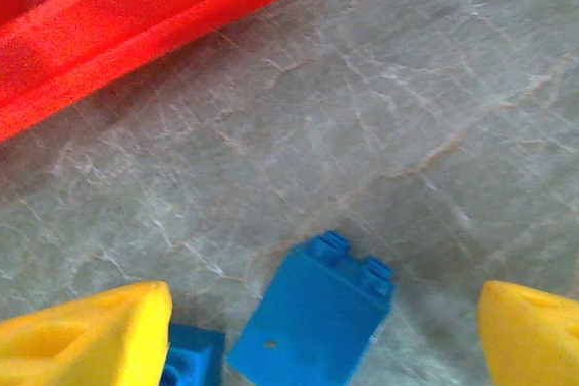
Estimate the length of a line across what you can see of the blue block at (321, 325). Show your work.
Physical size ~ 3.1 cm
Endpoints: (265, 292), (365, 351)
Apparent size = sqrt((365 - 265)**2 + (351 - 292)**2) = 116 px
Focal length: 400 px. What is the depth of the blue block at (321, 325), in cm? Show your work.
Distance from the camera = focal length * physical size / apparent size = 400 * 3.1 / 116 = 10.7 cm
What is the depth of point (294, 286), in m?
0.109
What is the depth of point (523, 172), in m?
0.129
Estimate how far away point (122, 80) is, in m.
0.164
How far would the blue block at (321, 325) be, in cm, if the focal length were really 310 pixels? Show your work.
Distance from the camera = focal length * physical size / apparent size = 310 * 3.1 / 116 = 8.3 cm
